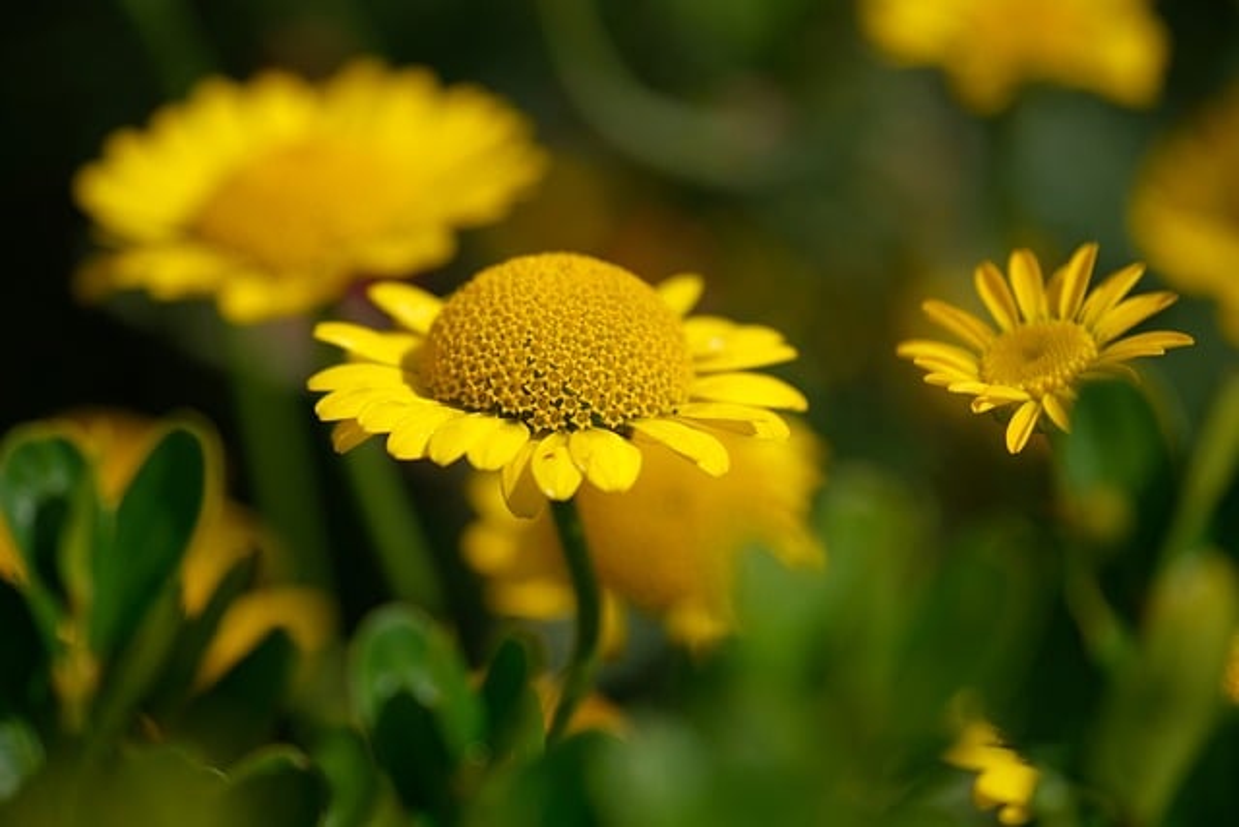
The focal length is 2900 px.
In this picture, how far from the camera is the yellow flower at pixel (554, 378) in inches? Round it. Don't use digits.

Seven inches.

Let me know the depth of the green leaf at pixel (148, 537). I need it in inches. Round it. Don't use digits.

Seven inches.

